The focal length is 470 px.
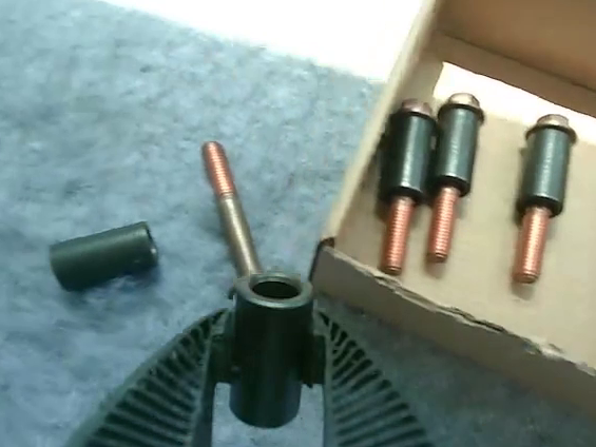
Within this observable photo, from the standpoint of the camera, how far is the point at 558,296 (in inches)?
7.62

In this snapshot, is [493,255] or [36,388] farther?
[493,255]

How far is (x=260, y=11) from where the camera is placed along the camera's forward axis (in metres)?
0.242

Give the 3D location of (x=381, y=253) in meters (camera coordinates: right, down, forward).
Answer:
(0.034, 0.012, 0.194)

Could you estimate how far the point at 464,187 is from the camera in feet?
0.638

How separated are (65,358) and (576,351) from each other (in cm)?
19.1

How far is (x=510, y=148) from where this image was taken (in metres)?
0.220

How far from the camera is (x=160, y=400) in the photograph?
90 mm

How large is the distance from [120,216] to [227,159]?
5.0 centimetres

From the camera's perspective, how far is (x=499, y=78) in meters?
0.235

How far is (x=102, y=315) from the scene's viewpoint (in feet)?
0.576

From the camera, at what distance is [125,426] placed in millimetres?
84

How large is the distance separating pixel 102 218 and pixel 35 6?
0.391 feet

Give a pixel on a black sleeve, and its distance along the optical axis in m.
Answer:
(265, 384), 0.116 m

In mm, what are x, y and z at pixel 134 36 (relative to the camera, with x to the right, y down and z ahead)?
(-78, -89, 228)

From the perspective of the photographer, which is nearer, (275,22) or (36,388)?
(36,388)

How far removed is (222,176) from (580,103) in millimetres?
177

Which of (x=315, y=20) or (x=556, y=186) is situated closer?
(x=556, y=186)
